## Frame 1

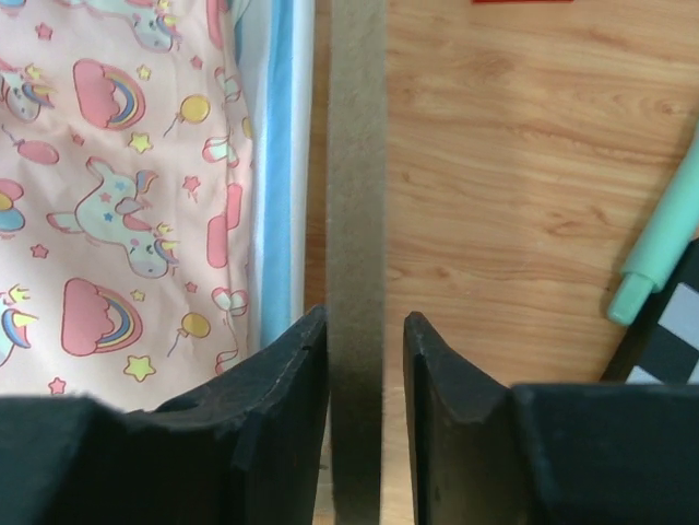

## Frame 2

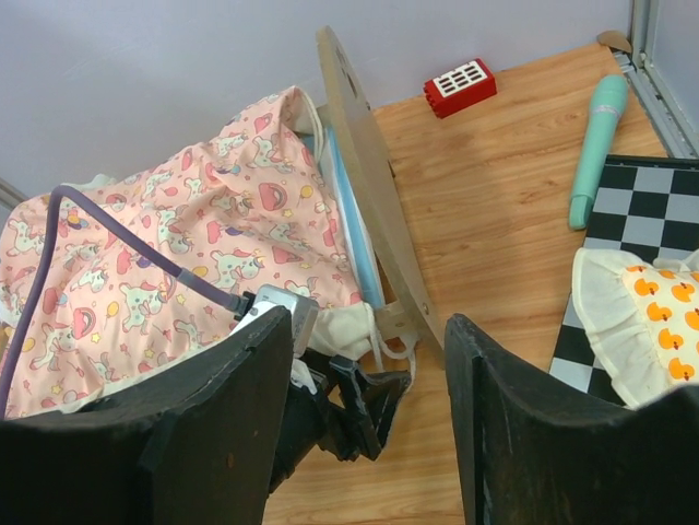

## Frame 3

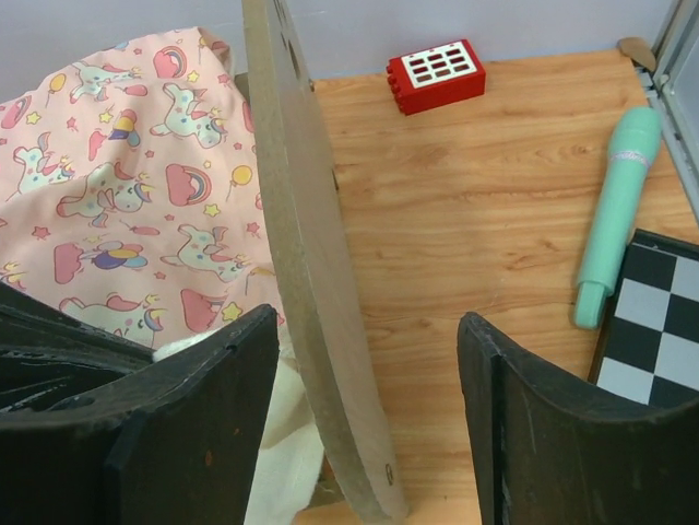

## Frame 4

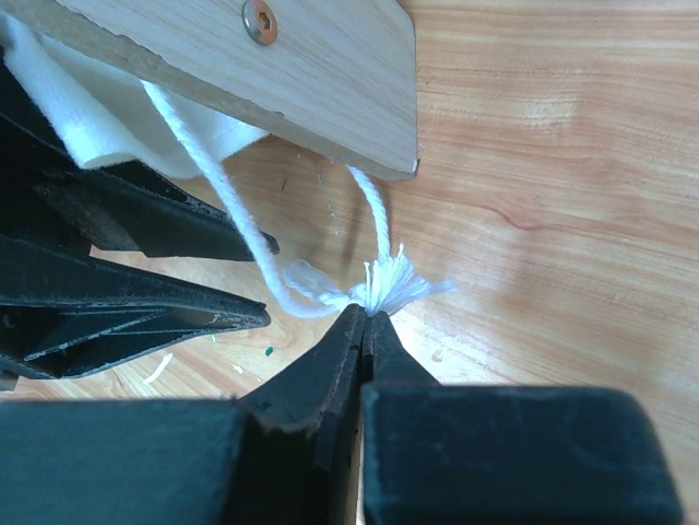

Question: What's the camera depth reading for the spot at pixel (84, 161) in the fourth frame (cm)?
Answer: Estimated at 12.9 cm.

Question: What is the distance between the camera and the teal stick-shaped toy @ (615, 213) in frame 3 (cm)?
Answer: Depth: 39.8 cm.

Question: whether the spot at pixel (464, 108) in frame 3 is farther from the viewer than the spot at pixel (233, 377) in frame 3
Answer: yes

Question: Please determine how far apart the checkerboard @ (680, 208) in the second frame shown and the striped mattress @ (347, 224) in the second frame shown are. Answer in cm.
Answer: Roughly 35.6 cm in a straight line.

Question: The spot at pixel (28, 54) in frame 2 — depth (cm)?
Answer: It's about 75.9 cm away.

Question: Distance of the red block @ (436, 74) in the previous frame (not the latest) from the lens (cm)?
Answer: Close to 51.8 cm.

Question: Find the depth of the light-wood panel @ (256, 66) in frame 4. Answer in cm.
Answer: It's about 13.4 cm away.

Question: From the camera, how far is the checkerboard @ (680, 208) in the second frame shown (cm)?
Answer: Around 45.8 cm.

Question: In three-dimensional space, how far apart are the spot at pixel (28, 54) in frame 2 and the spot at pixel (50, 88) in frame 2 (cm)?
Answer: 6.1 cm or so.

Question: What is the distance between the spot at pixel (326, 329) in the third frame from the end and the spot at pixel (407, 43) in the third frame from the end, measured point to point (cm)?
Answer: I'd say 51.4 cm.

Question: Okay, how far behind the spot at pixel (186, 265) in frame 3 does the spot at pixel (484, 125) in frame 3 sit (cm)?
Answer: Close to 20.6 cm.

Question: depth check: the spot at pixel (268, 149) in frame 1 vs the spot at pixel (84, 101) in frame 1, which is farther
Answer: Probably the spot at pixel (268, 149) in frame 1.

